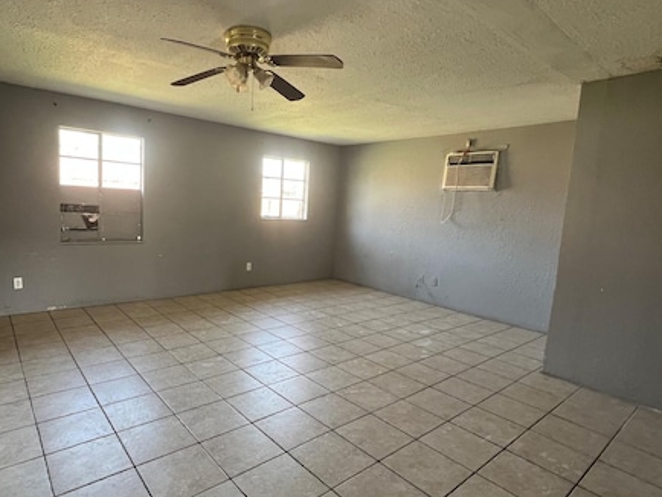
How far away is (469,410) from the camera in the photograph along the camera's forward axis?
2.61m

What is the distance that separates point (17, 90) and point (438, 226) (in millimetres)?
4920

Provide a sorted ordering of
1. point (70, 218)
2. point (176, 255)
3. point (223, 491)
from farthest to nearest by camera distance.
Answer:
point (176, 255)
point (70, 218)
point (223, 491)

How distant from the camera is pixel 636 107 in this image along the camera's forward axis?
289cm

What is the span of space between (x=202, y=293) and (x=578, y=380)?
4056 mm

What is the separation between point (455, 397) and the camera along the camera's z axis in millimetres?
2783

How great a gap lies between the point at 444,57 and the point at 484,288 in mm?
3096

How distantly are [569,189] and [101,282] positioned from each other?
4586 mm

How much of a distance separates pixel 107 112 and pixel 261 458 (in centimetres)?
384

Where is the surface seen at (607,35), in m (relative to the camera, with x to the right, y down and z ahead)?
(1.47, -1.15, 2.27)

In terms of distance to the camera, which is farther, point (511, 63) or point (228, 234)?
point (228, 234)

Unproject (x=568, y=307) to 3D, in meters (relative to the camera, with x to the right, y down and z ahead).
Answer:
(1.80, 0.45, 3.23)

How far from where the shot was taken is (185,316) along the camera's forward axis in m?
4.05

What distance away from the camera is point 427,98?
140 inches

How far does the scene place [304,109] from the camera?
4.06 meters

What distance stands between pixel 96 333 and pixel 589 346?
13.3 feet

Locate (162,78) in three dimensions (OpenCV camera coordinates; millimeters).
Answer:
(-1416, -1414, 3104)

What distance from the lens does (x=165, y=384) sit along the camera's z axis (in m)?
2.55

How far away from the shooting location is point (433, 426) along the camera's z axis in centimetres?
239

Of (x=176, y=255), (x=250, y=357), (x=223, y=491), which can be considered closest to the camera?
(x=223, y=491)

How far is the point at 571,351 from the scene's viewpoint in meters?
3.22

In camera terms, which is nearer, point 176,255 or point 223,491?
point 223,491

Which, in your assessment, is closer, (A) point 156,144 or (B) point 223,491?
(B) point 223,491
